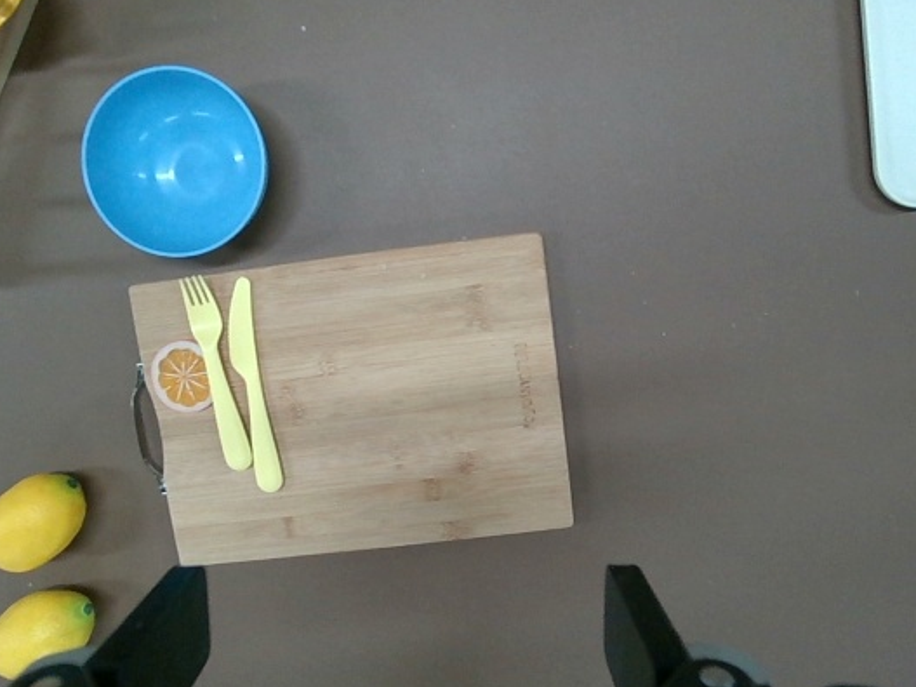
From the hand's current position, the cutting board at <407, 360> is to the left.
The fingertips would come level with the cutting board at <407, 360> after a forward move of 36.6 centimetres.
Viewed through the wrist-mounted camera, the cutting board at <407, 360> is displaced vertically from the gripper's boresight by 0.3 centimetres up.
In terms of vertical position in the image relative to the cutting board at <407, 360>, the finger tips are further down.
